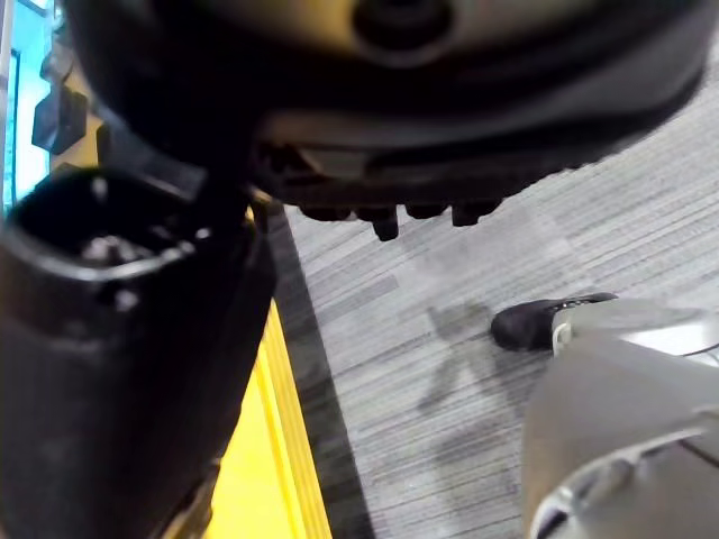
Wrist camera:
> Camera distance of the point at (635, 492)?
Roughly 4.4 in.
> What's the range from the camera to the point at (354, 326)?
Roughly 26.6 in.
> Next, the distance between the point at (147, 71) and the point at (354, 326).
Roughly 25.5 in.
